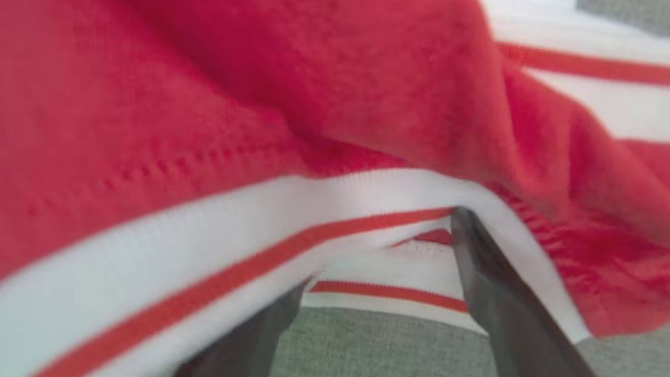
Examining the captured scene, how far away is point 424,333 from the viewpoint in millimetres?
79

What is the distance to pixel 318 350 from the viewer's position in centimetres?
8.4

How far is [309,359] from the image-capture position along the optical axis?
3.36 inches

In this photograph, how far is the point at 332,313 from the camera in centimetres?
8.5

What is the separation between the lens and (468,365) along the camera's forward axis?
0.251 ft

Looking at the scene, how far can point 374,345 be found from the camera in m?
0.081

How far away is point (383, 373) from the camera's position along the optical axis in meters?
0.081

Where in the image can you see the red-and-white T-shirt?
(198, 94)
